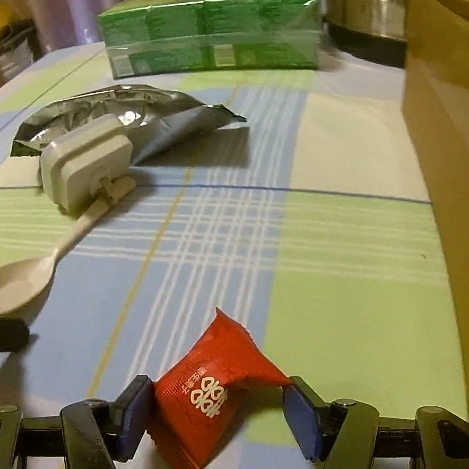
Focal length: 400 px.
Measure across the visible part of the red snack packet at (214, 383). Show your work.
True span ≈ 5.1 cm
Edges: (155, 442), (255, 344)
Apparent span = √((255 - 155)² + (442 - 344)²) = 140 px
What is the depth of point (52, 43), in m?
1.306
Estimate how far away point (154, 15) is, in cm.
37.6
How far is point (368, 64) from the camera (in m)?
0.414
